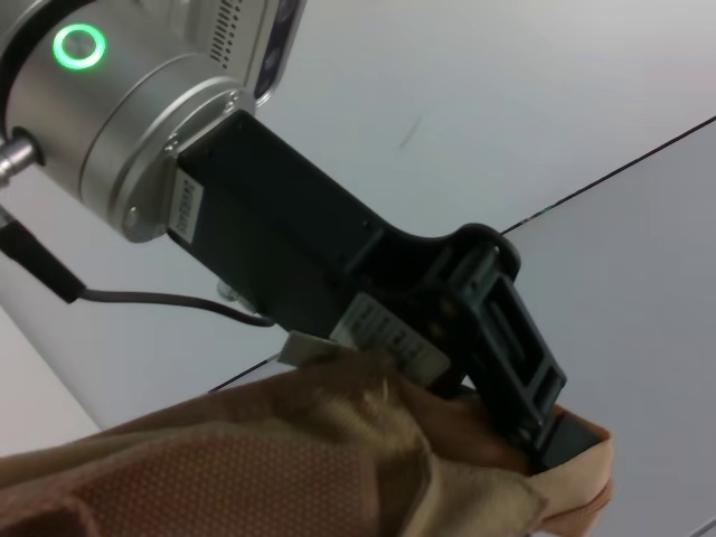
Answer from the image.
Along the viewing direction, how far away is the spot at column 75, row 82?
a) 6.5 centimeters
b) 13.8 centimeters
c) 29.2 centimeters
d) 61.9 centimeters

b)

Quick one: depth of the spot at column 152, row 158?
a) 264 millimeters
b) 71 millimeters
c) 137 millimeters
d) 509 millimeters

c)

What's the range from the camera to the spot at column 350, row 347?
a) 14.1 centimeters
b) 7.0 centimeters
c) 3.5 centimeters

a)

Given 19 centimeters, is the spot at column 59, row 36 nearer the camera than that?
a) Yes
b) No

a)

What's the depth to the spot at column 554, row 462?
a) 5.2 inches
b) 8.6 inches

a)

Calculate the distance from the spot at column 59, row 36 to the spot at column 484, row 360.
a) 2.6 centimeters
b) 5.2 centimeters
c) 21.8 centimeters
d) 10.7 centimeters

d)

